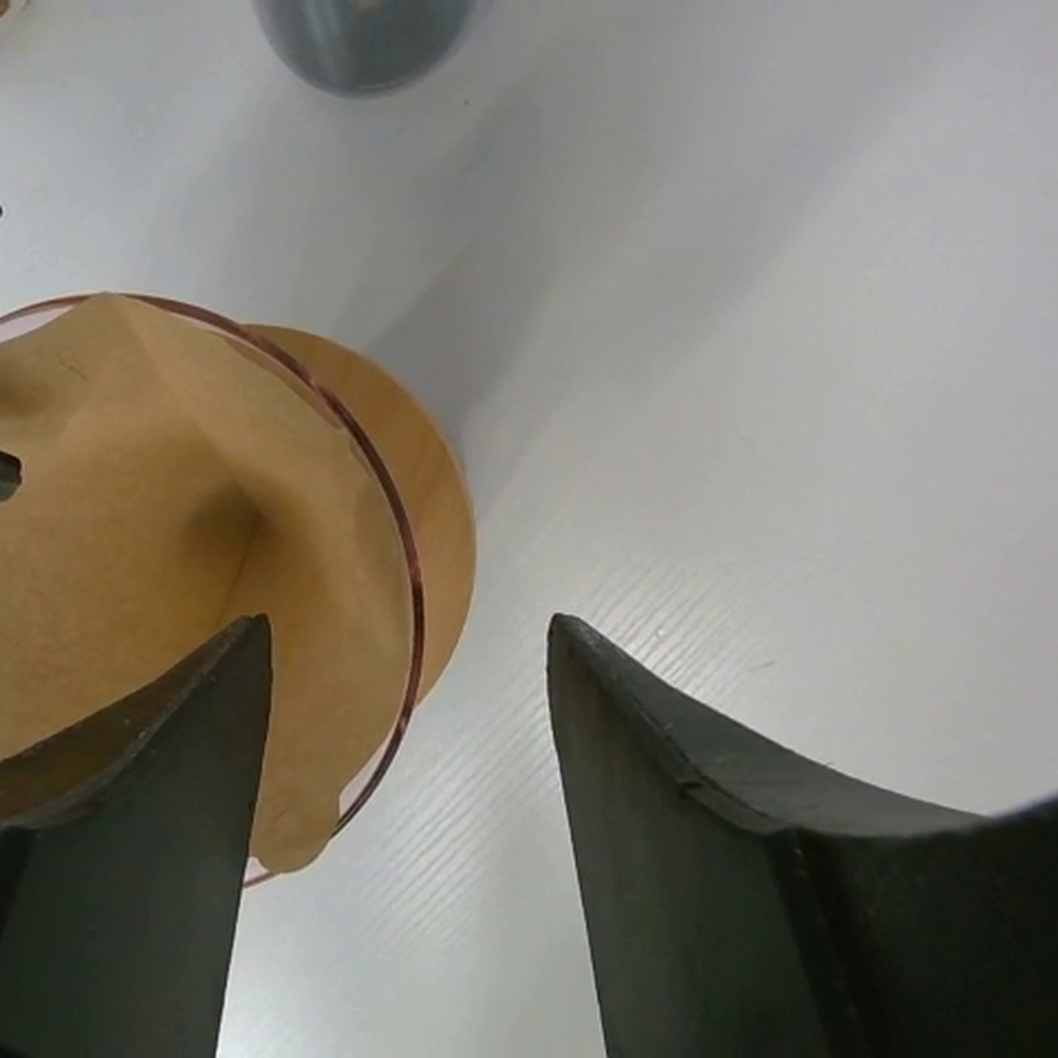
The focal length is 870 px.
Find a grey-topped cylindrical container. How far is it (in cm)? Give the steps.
Position in the image: (351, 45)
Endpoints: (274, 47), (450, 47)
Apparent span = 450 - 274 = 176 px
Actual span ≈ 7.2 cm
Distance from the camera = focal length · actual span / apparent span = 870 · 7.2 / 176 = 35.6 cm
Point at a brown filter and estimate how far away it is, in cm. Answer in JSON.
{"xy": [195, 497], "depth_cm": 22.2}
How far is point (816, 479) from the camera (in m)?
0.339
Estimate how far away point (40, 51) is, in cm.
36.4
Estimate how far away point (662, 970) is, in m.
0.080
